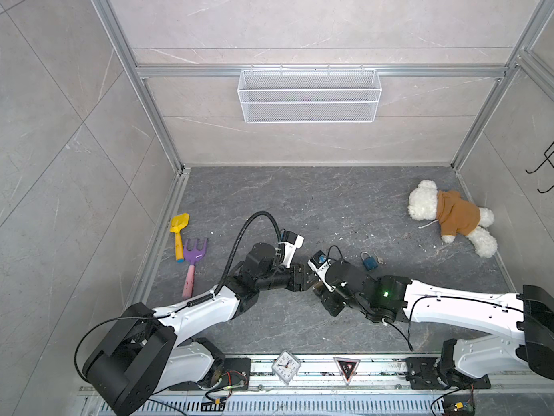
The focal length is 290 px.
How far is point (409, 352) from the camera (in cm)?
79.1
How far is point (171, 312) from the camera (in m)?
0.486
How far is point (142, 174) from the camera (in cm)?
101.1
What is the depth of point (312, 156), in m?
1.238
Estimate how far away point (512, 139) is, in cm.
96.3
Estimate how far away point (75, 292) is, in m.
0.719
